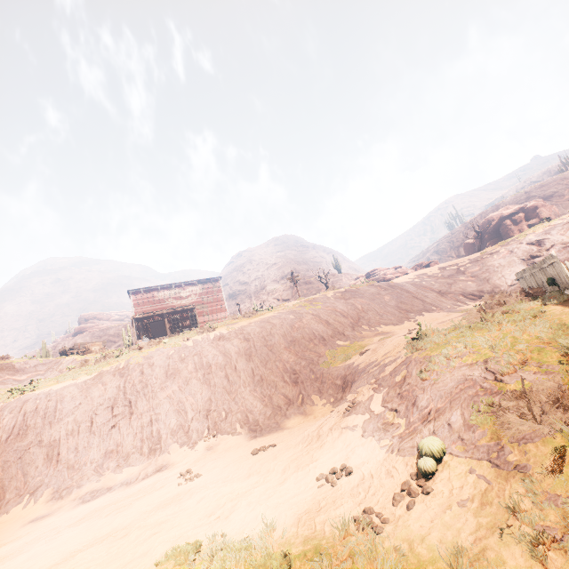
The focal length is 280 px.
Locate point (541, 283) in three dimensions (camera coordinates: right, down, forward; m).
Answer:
(7.46, -0.04, 8.24)

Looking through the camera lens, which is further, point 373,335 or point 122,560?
point 373,335

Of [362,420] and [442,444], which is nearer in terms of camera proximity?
[442,444]

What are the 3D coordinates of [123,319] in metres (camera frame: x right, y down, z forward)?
(-39.60, 8.62, 69.81)

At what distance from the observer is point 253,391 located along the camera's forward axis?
45.6ft

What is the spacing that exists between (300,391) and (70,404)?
35.3 ft

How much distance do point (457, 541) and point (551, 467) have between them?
4.11ft

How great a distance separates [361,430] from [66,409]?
45.0 ft

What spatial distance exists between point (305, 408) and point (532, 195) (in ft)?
203

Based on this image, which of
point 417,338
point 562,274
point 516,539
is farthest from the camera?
point 417,338

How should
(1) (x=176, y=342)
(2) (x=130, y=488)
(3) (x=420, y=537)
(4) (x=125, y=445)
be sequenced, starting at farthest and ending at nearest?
(1) (x=176, y=342)
(4) (x=125, y=445)
(2) (x=130, y=488)
(3) (x=420, y=537)

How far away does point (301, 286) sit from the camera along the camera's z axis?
49.5m

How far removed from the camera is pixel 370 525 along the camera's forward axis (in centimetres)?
375

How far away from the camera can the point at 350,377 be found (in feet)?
38.9

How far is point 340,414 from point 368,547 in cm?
482

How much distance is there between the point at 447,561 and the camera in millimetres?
2816

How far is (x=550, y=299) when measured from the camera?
21.1 ft

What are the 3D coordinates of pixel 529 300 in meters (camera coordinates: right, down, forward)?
(6.58, 0.44, 7.65)

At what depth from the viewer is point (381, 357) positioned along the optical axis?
392 inches

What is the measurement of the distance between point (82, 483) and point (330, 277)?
141 ft

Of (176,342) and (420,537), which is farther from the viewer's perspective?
(176,342)

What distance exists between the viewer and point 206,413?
13031mm

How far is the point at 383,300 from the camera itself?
2089 centimetres
